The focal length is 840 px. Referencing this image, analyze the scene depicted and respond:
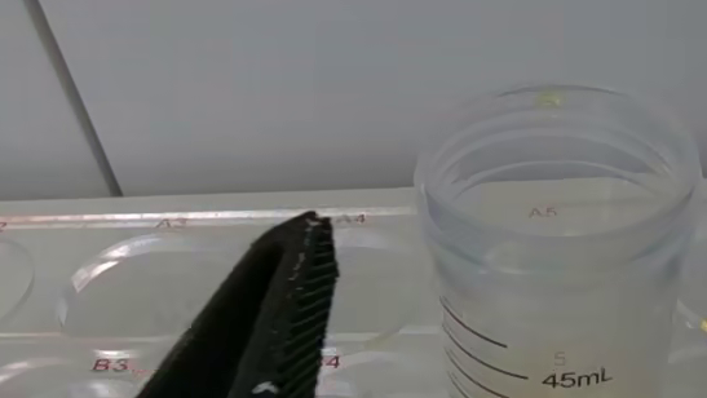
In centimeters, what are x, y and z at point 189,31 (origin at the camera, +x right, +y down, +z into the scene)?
(-4.9, -5.1, 27.7)

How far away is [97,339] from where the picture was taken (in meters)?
0.240

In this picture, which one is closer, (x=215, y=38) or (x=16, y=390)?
(x=16, y=390)

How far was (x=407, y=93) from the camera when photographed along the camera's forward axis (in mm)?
280

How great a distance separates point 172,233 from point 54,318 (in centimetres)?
4.7

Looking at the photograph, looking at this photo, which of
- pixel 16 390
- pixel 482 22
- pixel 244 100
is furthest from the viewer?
pixel 244 100

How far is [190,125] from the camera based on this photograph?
11.75 inches

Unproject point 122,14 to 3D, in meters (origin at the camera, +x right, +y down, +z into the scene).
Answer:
(-0.069, -0.055, 0.276)

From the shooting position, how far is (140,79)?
0.951ft

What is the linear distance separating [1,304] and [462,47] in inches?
6.18

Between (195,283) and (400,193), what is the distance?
0.075m

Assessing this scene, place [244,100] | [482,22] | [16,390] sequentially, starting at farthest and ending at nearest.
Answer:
1. [244,100]
2. [482,22]
3. [16,390]

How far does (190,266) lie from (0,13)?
0.320ft

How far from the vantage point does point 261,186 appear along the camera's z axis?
1.018ft

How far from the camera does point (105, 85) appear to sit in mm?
293

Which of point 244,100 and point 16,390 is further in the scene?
point 244,100

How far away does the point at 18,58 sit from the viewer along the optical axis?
292mm

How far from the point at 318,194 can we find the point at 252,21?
0.201ft

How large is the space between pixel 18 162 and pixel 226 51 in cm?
9.2

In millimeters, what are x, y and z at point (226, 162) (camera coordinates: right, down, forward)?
(-43, -12, 307)

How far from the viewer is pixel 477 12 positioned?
26.0 cm

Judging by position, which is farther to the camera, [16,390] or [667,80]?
[667,80]

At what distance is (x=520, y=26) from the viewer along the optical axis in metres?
0.260
